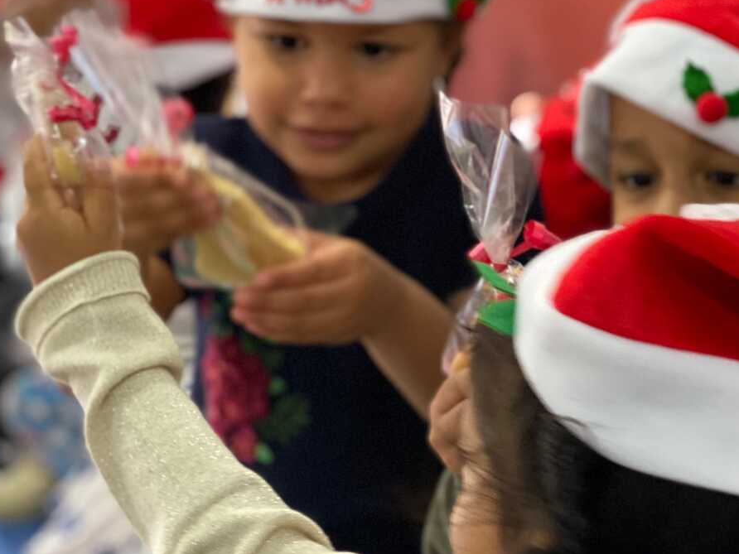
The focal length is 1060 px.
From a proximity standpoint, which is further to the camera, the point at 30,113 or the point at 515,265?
the point at 30,113

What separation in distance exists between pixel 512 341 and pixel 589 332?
0.23 feet

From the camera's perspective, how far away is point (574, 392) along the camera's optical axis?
469 millimetres

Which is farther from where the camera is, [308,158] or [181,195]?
[308,158]

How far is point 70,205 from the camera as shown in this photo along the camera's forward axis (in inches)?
24.0

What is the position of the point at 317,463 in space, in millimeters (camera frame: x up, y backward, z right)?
(-156, -897, -42)

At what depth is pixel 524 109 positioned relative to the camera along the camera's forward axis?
1231 millimetres

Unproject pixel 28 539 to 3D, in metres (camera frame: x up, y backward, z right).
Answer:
(-0.41, -1.71, -0.52)

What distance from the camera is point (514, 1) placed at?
1.52 m

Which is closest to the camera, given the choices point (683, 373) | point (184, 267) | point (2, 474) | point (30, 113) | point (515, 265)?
point (683, 373)

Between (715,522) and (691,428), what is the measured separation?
45 millimetres

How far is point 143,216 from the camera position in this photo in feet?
2.55

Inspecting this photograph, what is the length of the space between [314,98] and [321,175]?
0.08 metres

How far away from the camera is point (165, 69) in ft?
4.91

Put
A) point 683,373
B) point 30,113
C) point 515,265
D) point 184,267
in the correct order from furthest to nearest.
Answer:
1. point 184,267
2. point 30,113
3. point 515,265
4. point 683,373

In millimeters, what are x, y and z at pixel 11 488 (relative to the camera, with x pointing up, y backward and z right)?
(-335, -1760, -565)

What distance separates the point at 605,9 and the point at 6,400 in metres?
1.12

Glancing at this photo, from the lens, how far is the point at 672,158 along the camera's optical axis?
0.81 m

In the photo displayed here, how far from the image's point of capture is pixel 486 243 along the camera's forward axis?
0.55 metres

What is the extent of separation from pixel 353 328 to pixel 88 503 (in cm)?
87

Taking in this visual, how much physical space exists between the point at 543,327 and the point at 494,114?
165 mm

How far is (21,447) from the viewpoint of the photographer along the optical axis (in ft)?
5.88
